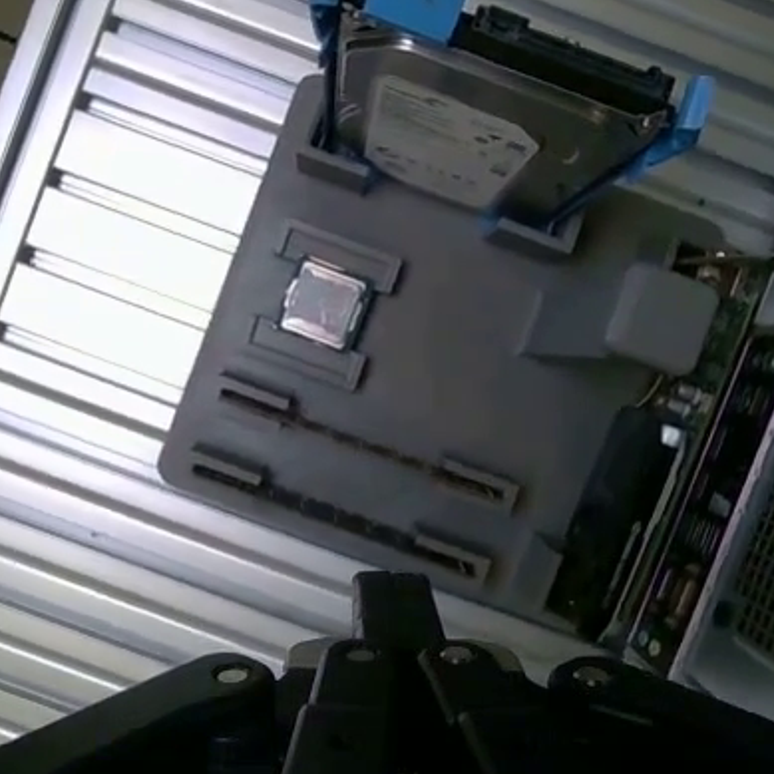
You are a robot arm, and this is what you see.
Quick one: depth of the processor chip seen at 323,307? (Unit: inches) Just the number.
Answer: 14.1
open gripper how much for the processor chip seen at 323,307? (Unit: inches) Just the number.
Answer: 1.4
